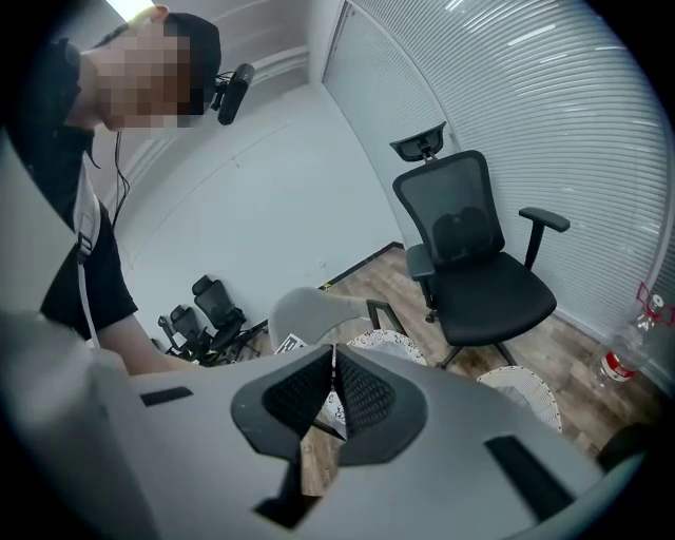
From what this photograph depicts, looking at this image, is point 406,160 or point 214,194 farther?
point 214,194

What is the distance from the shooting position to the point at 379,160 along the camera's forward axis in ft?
5.00

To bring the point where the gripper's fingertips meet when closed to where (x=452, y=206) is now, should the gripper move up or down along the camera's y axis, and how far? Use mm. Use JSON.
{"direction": "up", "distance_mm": 375}

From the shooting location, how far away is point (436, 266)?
81.1cm

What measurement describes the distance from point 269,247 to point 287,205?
1.926 ft

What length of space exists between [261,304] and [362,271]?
1.55 m

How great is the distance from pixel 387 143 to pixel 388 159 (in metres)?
0.17

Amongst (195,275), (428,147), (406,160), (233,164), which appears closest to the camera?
(428,147)

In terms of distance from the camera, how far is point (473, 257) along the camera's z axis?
716 mm

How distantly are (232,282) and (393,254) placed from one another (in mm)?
2296

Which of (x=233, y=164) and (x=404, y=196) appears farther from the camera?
(x=233, y=164)

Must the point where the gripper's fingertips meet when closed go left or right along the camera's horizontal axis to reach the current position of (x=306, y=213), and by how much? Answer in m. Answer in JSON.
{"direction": "left", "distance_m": 0.390}

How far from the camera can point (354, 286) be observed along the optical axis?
6.584 feet

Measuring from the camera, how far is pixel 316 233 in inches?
80.07

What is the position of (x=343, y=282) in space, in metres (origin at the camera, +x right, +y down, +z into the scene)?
(0.075, 0.192, 2.242)

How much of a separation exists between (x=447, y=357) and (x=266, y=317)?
7.585 feet

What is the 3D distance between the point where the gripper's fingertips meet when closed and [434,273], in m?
0.45

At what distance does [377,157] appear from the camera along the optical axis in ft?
4.97

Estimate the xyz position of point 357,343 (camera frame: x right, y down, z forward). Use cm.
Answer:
(8.8, 34.5, 69.3)

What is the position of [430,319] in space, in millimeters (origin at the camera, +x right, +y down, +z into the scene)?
(679, 370, 1045)

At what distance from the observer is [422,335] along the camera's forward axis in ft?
3.32

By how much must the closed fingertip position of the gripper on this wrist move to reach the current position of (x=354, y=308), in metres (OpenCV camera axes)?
(0.085, 0.131, 0.614)

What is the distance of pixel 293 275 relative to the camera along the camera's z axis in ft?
7.08

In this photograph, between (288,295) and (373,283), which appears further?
(373,283)

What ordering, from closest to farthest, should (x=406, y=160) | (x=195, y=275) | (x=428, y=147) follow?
(x=428, y=147)
(x=406, y=160)
(x=195, y=275)

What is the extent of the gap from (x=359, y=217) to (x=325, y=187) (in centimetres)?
58.8

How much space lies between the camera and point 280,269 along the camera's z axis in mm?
2091
